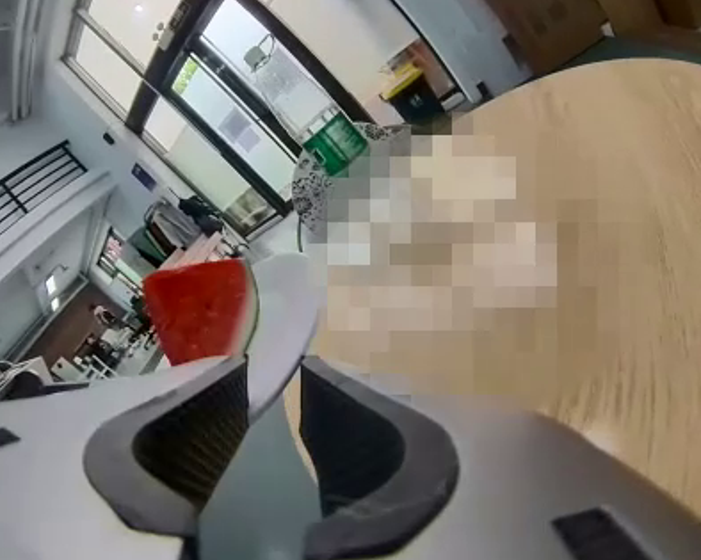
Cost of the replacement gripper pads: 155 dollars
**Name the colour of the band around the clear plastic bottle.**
The band around the bottle is green.

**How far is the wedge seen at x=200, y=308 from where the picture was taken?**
Roughly 0.4 ft.

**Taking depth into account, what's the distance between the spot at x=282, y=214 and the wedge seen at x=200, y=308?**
Roughly 11.6 ft.

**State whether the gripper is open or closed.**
Mostly closed, gripping a plate

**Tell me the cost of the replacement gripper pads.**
The replacement gripper pads cost 155 dollars.

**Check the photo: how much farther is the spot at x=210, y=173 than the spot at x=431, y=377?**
Roughly 9.5 ft.

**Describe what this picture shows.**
A gripper holds the edge of a white plate with a red, watermelon-like slice on it beside a round wooden table, with a clear bottle, large windows and a pixelated patch also in view.

